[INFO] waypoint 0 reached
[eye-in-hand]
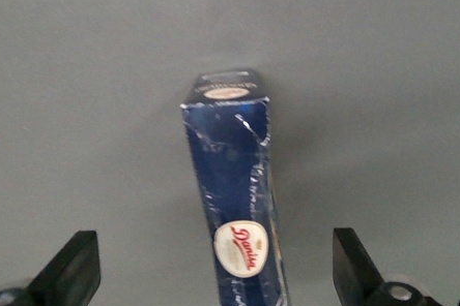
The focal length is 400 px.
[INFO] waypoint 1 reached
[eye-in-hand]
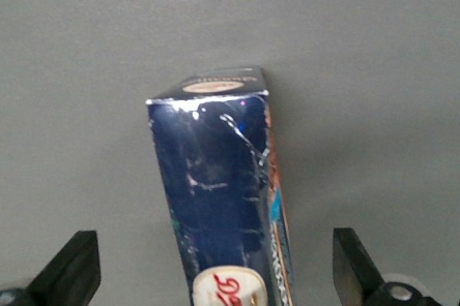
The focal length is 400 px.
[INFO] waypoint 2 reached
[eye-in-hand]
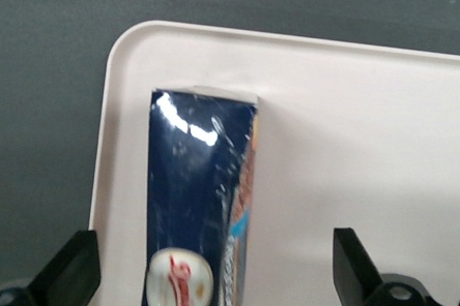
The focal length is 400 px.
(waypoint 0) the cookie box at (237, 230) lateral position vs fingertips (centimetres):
right by 1.0
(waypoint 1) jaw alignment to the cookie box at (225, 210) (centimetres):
right by 0.6, then up by 1.9
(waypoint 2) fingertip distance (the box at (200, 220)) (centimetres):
3.3
